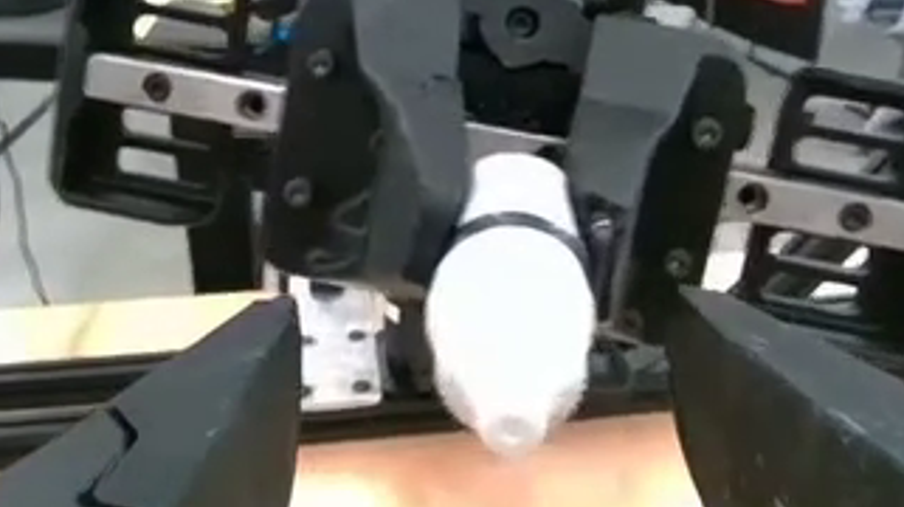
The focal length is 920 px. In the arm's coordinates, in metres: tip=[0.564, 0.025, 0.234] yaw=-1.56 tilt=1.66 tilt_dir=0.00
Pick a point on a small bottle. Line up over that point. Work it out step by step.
Small bottle: pixel (508, 305)
Where the gripper would land: (478, 314)
Gap right in the image ≈ 0.002 m
Gap up in the image ≈ -0.016 m
Image right, in the arm's axes = (cos(yaw), sin(yaw)) = (cos(-1.56), sin(-1.56)) = (0.011, -1.000)
Image up, in the arm's axes = (-sin(yaw), cos(yaw)) = (1.000, 0.011)
Move = gap right × image right + gap up × image up = 0.002 × (0.011, -1.000) + (-0.016) × (1.000, 0.011) = (-0.016, -0.002) m
New position = tip + move = (0.564, 0.025) + (-0.016, -0.002) = (0.548, 0.023) m
Distance to move = √((-0.016)² + (-0.002)²) = 0.016 m
Lined up already (within 0.02 m)? 0.016 < 0.02, so yes
